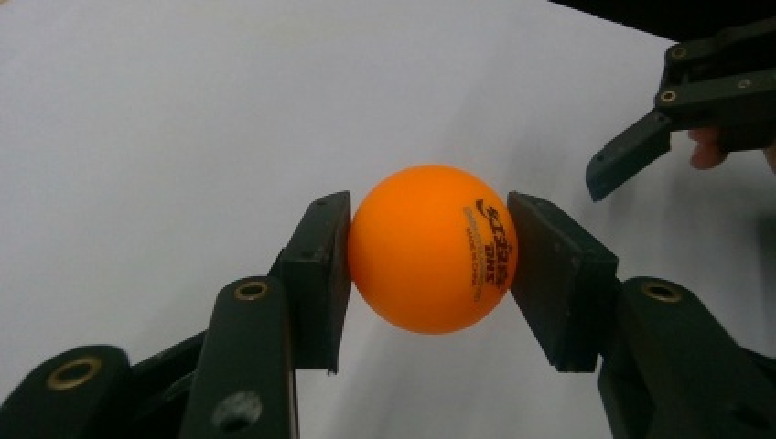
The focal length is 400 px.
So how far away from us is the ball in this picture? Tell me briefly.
About 7.8 centimeters from the camera.
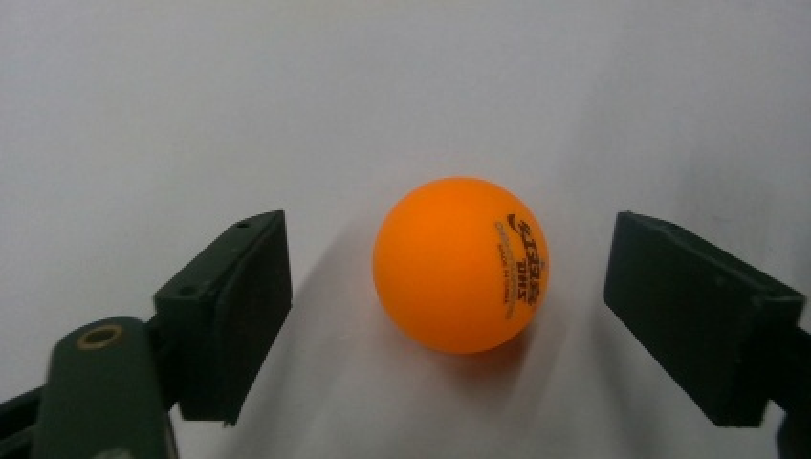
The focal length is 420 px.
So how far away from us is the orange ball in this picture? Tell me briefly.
About 7.9 centimeters from the camera.
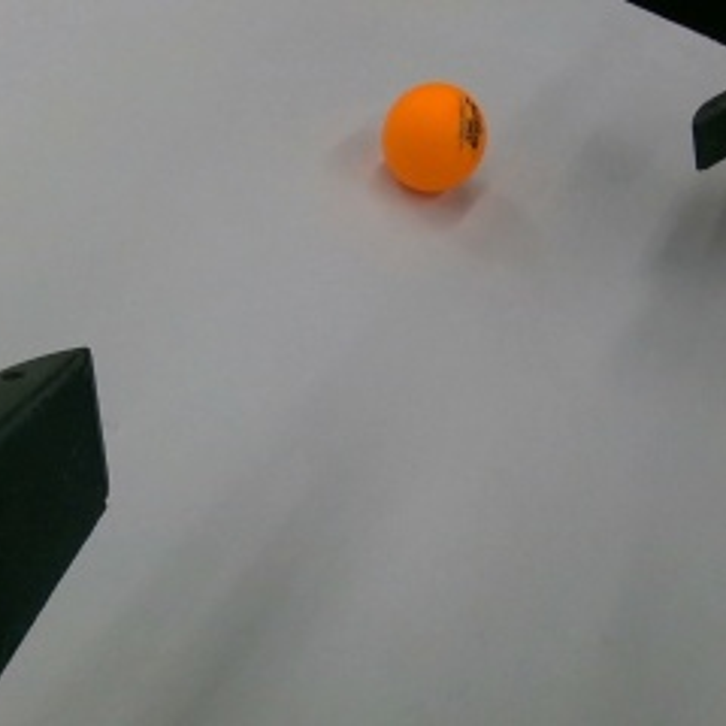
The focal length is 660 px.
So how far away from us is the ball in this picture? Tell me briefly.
About 23.7 centimeters from the camera.
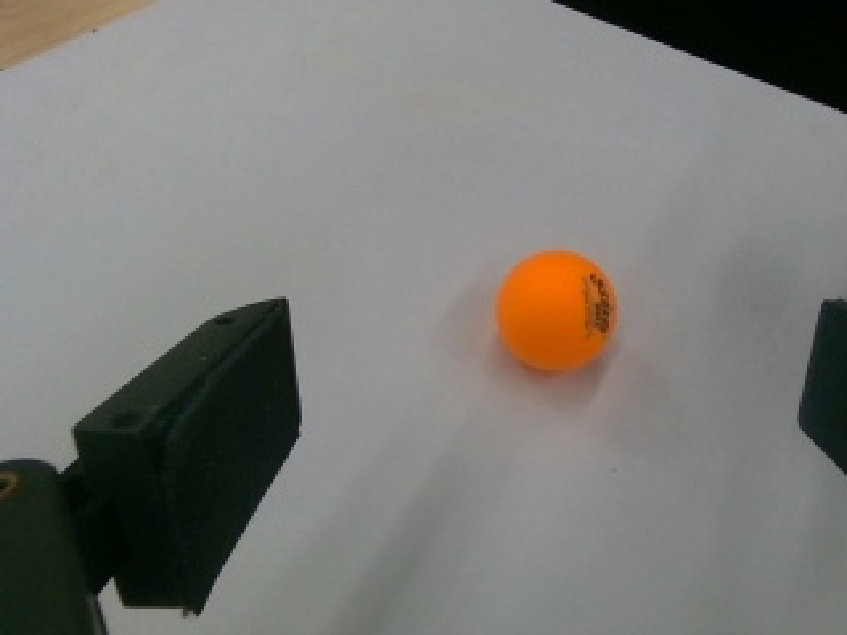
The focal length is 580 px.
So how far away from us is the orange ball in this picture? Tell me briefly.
About 17.6 centimeters from the camera.
